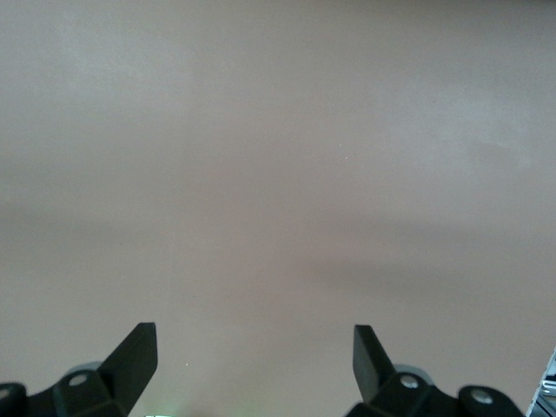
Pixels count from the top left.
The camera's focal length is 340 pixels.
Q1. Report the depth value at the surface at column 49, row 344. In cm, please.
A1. 60.9

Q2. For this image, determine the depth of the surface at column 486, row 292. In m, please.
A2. 0.616

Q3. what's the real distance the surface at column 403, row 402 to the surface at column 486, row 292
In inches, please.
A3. 25.0

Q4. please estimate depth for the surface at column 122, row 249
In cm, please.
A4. 57.4

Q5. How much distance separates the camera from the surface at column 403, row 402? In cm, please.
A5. 9.5

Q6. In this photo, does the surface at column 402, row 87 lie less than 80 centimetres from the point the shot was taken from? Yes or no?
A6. Yes.

